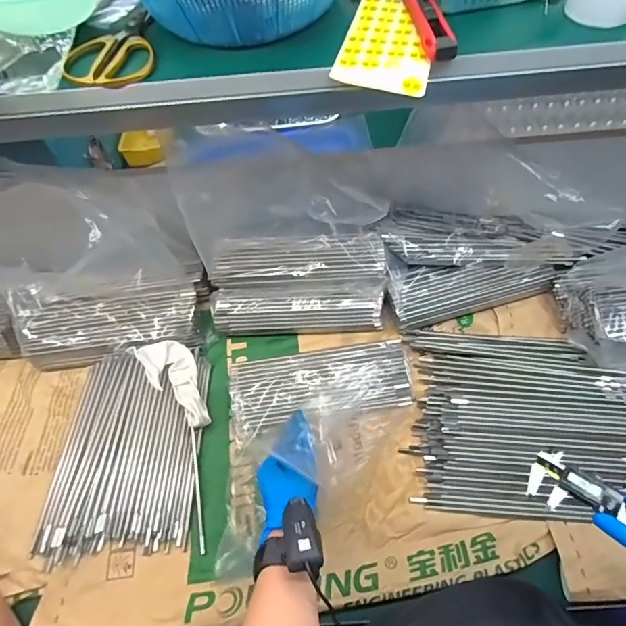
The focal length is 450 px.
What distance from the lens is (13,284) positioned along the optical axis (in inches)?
30.60

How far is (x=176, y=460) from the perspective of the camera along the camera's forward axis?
26.83 inches

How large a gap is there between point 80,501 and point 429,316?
0.60m

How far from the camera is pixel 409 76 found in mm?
428

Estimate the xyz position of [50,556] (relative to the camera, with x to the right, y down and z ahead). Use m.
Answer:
(-0.367, 0.343, 0.653)

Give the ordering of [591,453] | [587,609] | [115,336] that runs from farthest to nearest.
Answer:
[115,336] → [591,453] → [587,609]

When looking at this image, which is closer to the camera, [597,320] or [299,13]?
[299,13]

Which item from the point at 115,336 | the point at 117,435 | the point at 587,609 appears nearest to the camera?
the point at 587,609

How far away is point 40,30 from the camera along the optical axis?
47.8 centimetres

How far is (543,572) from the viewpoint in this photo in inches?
22.39

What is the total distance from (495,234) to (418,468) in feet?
1.35

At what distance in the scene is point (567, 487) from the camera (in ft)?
1.51

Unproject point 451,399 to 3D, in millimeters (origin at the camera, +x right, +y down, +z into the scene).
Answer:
(215, 133, 671)

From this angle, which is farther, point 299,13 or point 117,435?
point 117,435

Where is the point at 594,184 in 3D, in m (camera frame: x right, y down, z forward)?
(0.522, -0.238, 0.795)

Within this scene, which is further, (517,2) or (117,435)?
(117,435)

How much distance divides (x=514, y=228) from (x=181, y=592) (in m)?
0.76

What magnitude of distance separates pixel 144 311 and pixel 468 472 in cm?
57.3

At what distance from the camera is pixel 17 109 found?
458 mm

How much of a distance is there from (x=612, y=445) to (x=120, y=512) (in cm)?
70.6

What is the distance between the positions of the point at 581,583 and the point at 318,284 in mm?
549

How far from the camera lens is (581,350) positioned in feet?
2.21

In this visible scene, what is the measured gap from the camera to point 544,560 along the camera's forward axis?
574 millimetres
